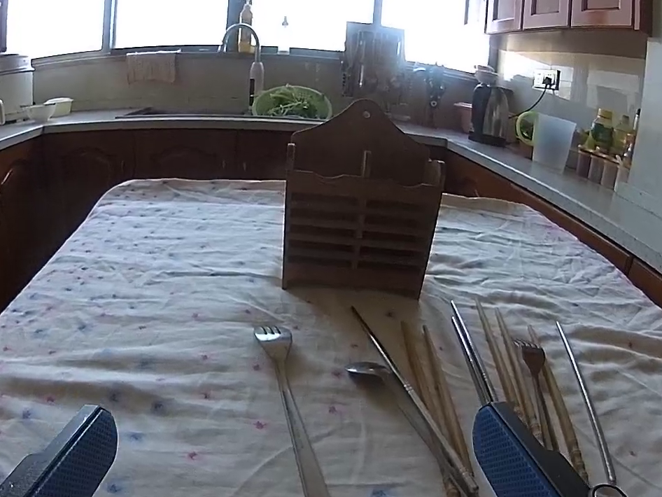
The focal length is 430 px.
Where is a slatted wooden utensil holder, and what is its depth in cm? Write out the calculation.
Pixel: (365, 187)
Edges: (286, 189), (439, 203)
Span in pixels = sqrt((439 - 286)^2 + (203 - 189)^2) = 154 px
Physical span ≈ 14.2 cm
Depth = focal length * physical span / span in pixels = 430 * 14.2 / 154 = 39.6 cm
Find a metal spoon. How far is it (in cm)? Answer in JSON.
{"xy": [373, 373], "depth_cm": 30.8}
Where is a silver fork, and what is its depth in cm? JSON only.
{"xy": [276, 339], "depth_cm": 31.9}
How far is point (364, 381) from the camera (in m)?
0.30
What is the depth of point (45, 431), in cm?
22.6
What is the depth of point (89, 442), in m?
0.09
